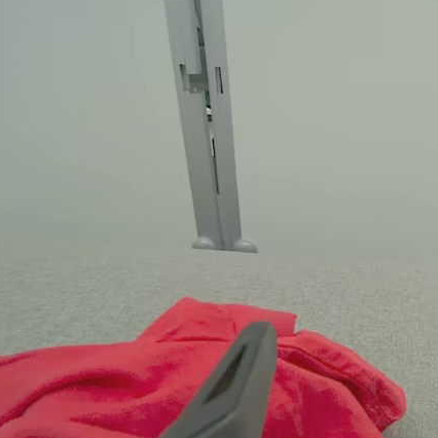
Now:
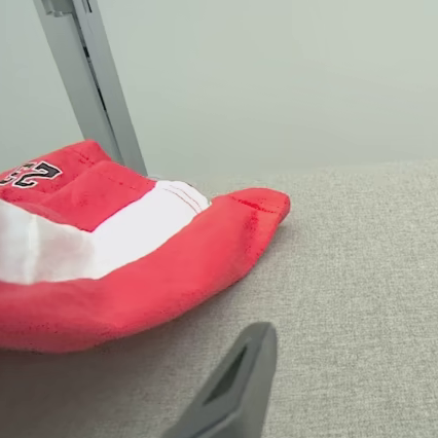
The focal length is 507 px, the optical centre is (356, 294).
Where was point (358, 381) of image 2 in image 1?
out of view
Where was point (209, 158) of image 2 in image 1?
[298, 231]
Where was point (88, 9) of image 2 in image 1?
[221, 91]
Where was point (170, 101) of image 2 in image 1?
[274, 177]
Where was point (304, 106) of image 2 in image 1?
[395, 197]
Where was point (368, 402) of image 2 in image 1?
out of view
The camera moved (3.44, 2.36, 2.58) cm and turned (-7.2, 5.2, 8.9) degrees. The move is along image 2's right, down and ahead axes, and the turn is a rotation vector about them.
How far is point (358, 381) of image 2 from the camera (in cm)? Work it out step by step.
Match in image 1: out of view, so can't triangulate
Estimated depth ≈ 23.2 cm
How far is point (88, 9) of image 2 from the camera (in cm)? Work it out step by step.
Match in image 1: (221, 91)
Lens distortion: too large to triangulate
Estimated depth ≈ 63.6 cm
